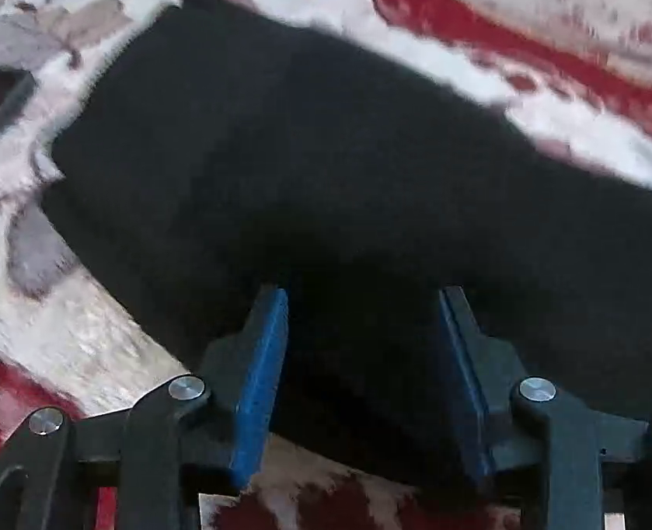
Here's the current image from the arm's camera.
Question: From the surface at (270, 487), how far is the surface at (444, 79), in mm?
Answer: Close to 239 mm.

Question: From the surface at (283, 427), how far is the surface at (557, 315), in mm?
Answer: Close to 93 mm.

Question: From the surface at (353, 19), how far is the surface at (603, 238), in mm?
Answer: Close to 200 mm.

Question: Does the surface at (270, 487) appear deeper in the image than the surface at (444, 79)? Write 1 for yes and 0 for no.
Answer: 0

Question: Tell me how far into the scene the surface at (544, 352) sits, measured from the camera. Give it in mm.
Answer: It's 141 mm away.

Question: Which one is more in the foreground, the surface at (603, 238) or the surface at (283, 427)?
Answer: The surface at (283, 427).

Question: how much behind the surface at (557, 315) is the surface at (353, 19)
Give it in mm.
Answer: The gap is 122 mm.

